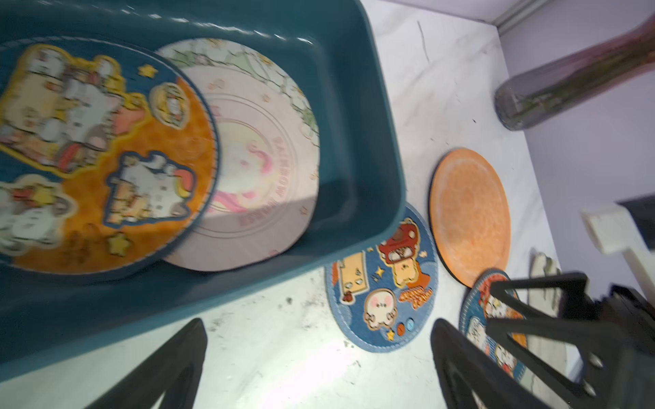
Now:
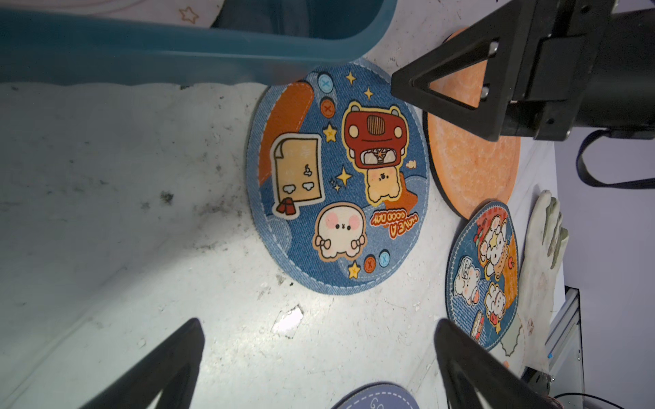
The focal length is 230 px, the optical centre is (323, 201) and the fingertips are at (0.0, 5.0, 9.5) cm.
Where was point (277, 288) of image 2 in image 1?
[344, 350]
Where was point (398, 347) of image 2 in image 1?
[426, 392]
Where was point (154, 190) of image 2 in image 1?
[283, 297]
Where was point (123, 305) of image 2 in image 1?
[270, 363]
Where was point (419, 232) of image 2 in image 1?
[433, 302]
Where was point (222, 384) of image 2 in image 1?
out of view
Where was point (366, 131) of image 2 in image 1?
[391, 238]
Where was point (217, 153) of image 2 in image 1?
[311, 271]
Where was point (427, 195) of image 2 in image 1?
[437, 274]
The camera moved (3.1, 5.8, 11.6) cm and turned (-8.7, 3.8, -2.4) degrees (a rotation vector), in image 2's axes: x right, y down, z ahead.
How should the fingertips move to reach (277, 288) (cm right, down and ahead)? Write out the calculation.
In image 1: (344, 350)
Lens distortion: small
With the camera's turn undone = (344, 350) rotated by (8.7, -3.8, 2.4) degrees = (323, 305)
Disparity in x = 323 − 277 = 46 px
Pixels from centre = 323 − 323 = 0 px
Depth = (focal length × move right − pixels from centre × move ahead) / disparity = (230 × 3.1 − 0 × 11.6) / 46 = (713 − 0) / 46 = 713 / 46 = 15.5 cm
Right of the camera ≈ -3.1 cm
Down from the camera ≈ 5.5 cm
Offset = (right, down, depth) − fingertips = (-3.1, 5.5, 15.5) − (0.0, 5.0, 9.5) = (-3.1, 0.5, 6.0) cm
Between the fingers? no
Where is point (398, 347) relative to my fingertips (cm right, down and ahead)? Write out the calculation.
In image 1: (426, 392)
Lens distortion: small
With the camera's turn undone = (426, 392) rotated by (8.7, -3.8, 2.4) degrees = (392, 339)
Disparity in y = 339 − 347 = -8 px, too small to triangulate
Depth ≈ 21.7 cm
Right of the camera ≈ 7.1 cm
Down from the camera ≈ 12.9 cm
Offset = (right, down, depth) − fingertips = (7.1, 12.9, 21.7) − (0.0, 5.0, 9.5) = (7.1, 7.9, 12.2) cm
Between the fingers? no
